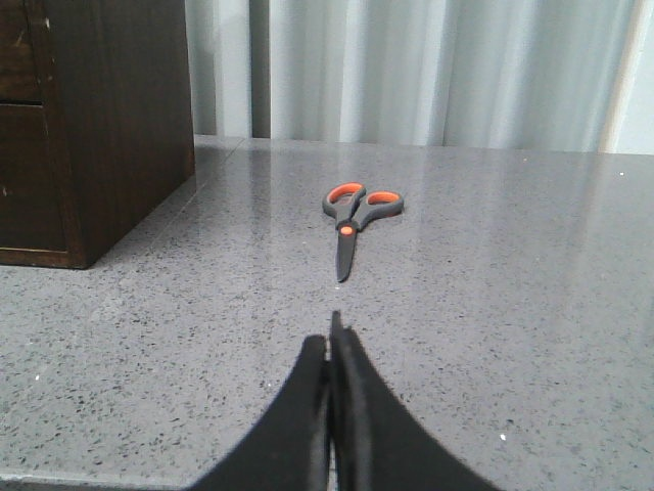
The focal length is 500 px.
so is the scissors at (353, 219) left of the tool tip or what No.
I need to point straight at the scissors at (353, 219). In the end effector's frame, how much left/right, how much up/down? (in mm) Right by 21 millimetres, then down by 76 millimetres.
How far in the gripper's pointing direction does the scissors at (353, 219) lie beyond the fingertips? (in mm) 332 millimetres.
